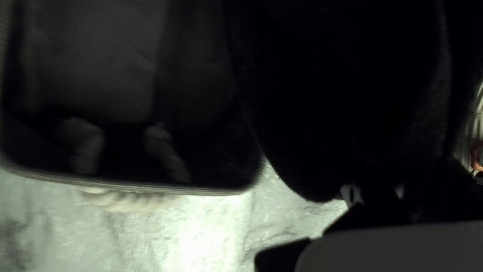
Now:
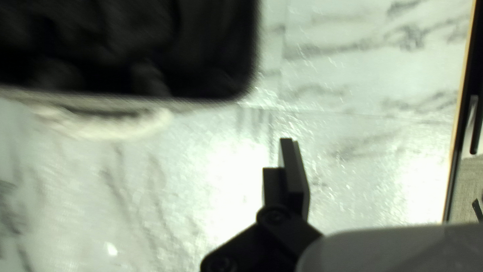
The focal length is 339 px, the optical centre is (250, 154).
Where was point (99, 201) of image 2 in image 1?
[99, 242]
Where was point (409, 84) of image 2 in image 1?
hidden
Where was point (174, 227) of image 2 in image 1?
[163, 266]
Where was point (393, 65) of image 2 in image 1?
hidden
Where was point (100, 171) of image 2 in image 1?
[104, 215]
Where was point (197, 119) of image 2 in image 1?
hidden
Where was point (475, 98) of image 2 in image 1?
hidden
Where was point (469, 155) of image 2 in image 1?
hidden
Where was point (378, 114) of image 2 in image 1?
hidden
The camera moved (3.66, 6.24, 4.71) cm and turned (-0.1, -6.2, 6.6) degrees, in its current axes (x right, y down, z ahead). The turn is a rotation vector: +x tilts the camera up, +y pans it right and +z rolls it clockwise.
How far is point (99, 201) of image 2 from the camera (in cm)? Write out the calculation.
In image 1: (99, 242)
Lens distortion: small
Without the rotation = (99, 242) rotated by (0.1, 6.2, -6.6) degrees = (152, 252)
Disparity in x = 152 - 99 = 53 px
Pixels from centre = 152 - 250 = -98 px
Depth = (focal length × move right - pixels from centre × move ahead) / disparity = (339 × 3.66 - (-98) × 4.71) / 53 = (1240.74 - (-461.58)) / 53 = 1702.32 / 53 = 32.1 cm
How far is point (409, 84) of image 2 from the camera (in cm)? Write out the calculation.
In image 1: hidden, so can't triangulate
Depth by eye ≈ 46.6 cm
